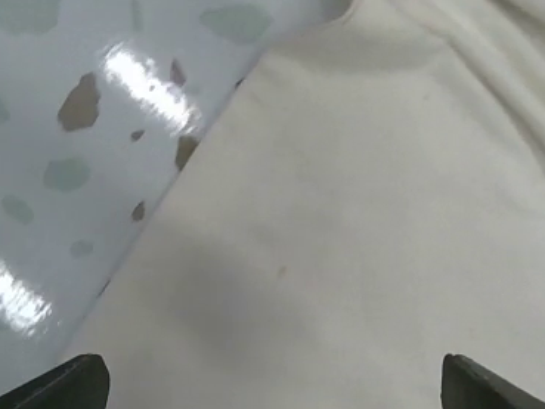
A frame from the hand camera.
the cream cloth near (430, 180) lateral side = right
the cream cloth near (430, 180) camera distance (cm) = 22.6
